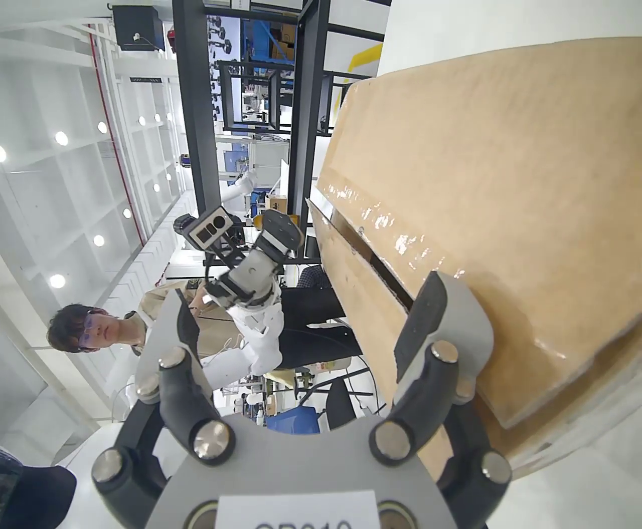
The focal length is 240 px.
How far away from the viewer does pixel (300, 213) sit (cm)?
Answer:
89.3 cm from the camera.
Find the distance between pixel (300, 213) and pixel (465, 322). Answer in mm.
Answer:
roughly 850 mm
